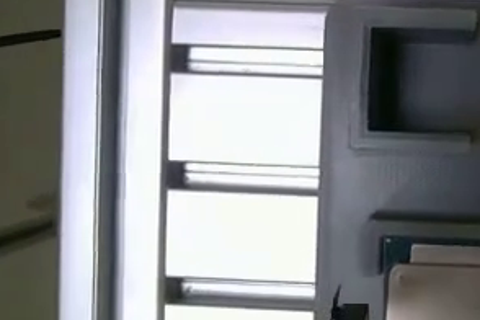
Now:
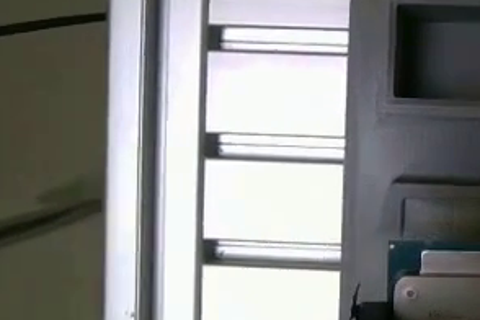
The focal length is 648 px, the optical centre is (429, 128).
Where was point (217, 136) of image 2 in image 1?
[183, 164]
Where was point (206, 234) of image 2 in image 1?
[169, 271]
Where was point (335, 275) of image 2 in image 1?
[308, 314]
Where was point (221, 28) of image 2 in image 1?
[186, 47]
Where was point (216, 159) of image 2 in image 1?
[181, 189]
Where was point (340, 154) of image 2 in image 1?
[315, 185]
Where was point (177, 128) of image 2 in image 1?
[137, 156]
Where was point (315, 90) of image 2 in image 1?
[288, 115]
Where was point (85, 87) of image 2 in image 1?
hidden
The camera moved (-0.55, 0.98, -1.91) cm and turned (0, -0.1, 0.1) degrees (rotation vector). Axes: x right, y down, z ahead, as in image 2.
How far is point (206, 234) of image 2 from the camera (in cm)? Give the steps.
Match in image 1: (169, 271)
Lens distortion: small
With the camera's turn undone = (169, 271) rotated by (0, 0.1, -0.1) degrees = (171, 271)
Disparity in y = 271 − 234 = 37 px
Pixels from centre = 271 − 128 = 143 px
Depth = (focal length × move down − pixels from centre × move ahead) / disparity = (648 × 0.98 − 143 × (-1.91)) / 37 = (635.04 − (-273.13)) / 37 = 908.17 / 37 = 24.5 cm
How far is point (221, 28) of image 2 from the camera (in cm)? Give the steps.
Match in image 1: (186, 47)
Lens distortion: small
With the camera's turn undone = (186, 47) rotated by (0, 0.1, -0.1) degrees = (187, 47)
Disparity in x = 187 − 221 = -34 px
Pixels from centre = 187 − 429 = -242 px
Depth = (focal length × move right − pixels from centre × move ahead) / disparity = (648 × (-0.55) − (-242) × (-1.91)) / (-34) = (-356.4 − 462.22) / (-34) = -818.62 / (-34) = 24.1 cm
